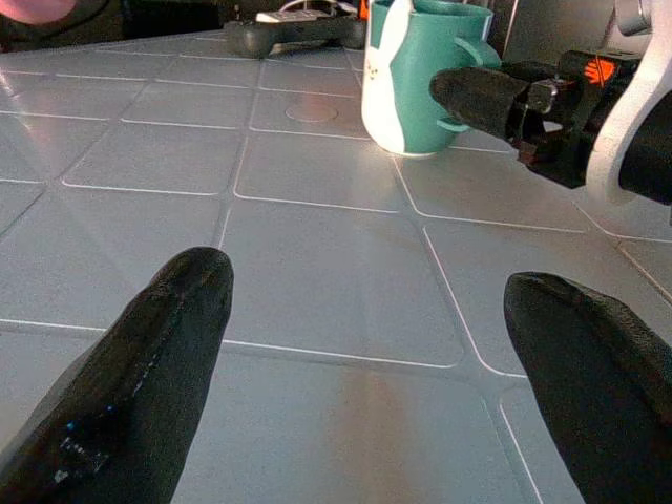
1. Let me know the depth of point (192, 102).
15 inches.
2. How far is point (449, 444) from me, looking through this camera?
5 inches.
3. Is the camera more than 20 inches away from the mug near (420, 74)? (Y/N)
N.
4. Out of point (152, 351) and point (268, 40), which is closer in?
Point (152, 351).
